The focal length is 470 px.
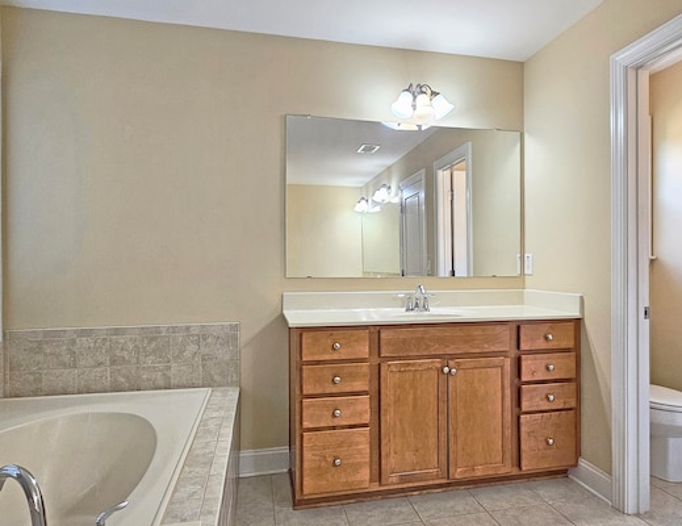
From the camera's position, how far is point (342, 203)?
2733 mm

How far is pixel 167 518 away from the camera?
3.96 ft

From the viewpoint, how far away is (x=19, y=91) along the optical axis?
2.38m

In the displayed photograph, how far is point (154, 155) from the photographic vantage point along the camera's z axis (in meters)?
2.51

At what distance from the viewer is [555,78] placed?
260 centimetres

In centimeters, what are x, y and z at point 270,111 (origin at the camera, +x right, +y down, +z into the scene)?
(-39, -83, 263)

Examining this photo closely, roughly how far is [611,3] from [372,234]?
5.36 ft

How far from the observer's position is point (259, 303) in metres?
2.61

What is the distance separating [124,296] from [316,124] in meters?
1.36

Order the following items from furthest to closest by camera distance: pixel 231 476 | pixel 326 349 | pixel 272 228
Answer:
pixel 272 228
pixel 326 349
pixel 231 476

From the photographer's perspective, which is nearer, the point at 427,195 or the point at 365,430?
the point at 365,430

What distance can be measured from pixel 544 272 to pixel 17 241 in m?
2.77

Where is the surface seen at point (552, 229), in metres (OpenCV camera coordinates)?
(1.20, -0.19, 2.62)

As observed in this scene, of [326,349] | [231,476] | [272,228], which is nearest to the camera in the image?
[231,476]

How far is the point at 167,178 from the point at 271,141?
577 mm

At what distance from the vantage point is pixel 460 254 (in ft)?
9.28

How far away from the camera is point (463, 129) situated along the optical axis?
2849mm

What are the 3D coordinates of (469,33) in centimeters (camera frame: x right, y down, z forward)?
(71, -125, 255)

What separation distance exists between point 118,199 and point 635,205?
2.48 m

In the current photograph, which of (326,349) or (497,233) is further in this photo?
(497,233)

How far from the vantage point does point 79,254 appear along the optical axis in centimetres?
244

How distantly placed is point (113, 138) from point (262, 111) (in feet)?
2.50
